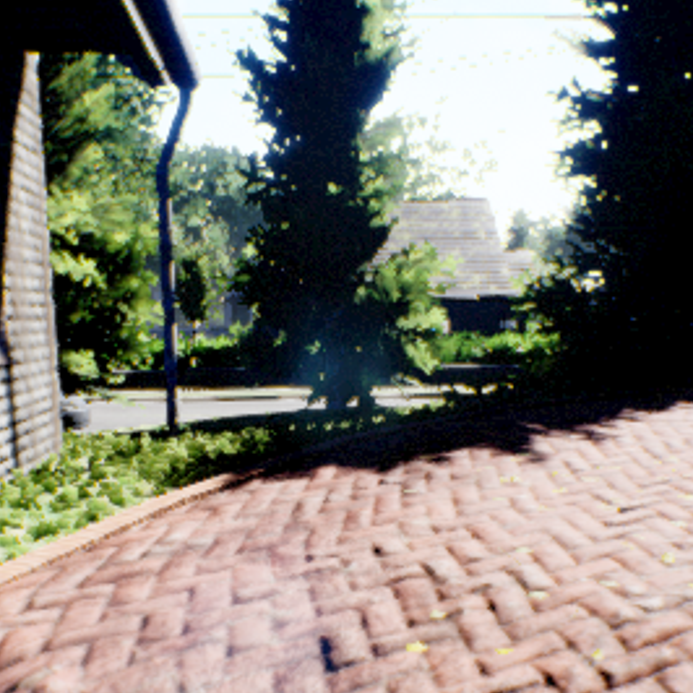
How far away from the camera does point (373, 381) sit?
13019mm

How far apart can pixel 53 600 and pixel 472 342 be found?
2967cm

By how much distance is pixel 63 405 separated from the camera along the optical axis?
18710 mm

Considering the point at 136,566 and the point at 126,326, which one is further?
the point at 126,326

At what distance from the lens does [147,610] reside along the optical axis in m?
3.55

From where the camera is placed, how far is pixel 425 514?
4.99 metres

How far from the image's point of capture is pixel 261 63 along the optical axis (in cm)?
1359

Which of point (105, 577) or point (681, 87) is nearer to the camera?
point (105, 577)

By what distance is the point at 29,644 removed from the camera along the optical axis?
10.5ft

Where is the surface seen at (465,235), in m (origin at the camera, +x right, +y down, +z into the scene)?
(5.08, -4.50, 38.06)

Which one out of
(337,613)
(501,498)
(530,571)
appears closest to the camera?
(337,613)

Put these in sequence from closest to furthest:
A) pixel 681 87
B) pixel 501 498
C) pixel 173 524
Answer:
pixel 173 524 < pixel 501 498 < pixel 681 87

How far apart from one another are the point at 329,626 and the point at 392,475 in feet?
9.09

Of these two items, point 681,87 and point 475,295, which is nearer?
point 681,87

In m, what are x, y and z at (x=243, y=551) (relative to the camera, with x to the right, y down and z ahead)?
(-0.56, 1.12, 4.37)

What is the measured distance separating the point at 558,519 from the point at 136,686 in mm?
2820

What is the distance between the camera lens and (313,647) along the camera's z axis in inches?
124

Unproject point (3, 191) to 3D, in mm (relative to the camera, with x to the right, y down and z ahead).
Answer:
(-2650, -1144, 6577)

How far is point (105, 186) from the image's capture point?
77.6 metres

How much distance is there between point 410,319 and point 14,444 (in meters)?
8.86

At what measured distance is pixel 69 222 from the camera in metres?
13.5

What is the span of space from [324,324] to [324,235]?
4.73 ft

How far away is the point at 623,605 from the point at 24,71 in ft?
21.1
